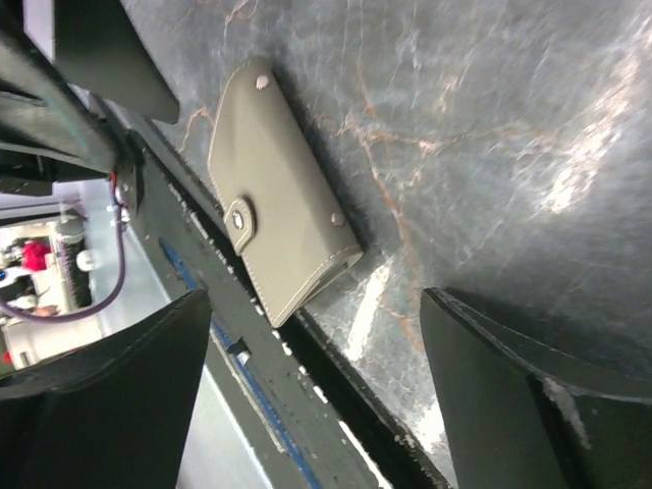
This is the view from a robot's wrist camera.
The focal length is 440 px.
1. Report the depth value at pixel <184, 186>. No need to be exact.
0.35m
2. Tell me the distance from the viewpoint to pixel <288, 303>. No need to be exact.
0.20m
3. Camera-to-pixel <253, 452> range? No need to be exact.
0.31m
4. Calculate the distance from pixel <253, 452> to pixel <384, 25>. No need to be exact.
0.29m
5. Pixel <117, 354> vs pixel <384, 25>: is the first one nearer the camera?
yep
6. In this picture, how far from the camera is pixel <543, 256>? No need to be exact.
0.12m
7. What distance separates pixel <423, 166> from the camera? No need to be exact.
0.15m
